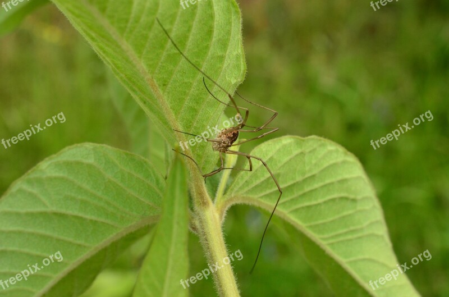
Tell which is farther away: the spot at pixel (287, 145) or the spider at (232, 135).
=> the spider at (232, 135)
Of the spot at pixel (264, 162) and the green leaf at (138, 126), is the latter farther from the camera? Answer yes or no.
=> yes
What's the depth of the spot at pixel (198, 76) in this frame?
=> 10.9 cm
